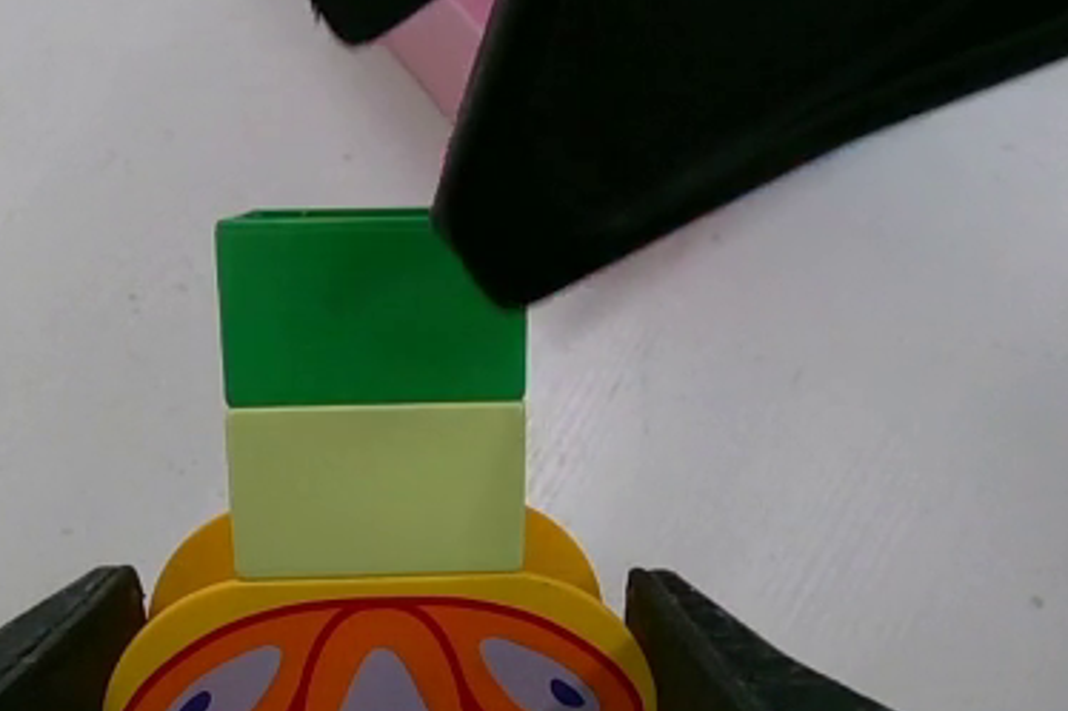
How far away does the green brick at <349, 306> sit from the point where this was shot?
=> around 115 millimeters
length the pale yellow-green brick at <364, 486> please
=> around 31 millimeters
From this photo, how wide is the pale yellow-green brick at <364, 486>?
=> around 18 millimeters
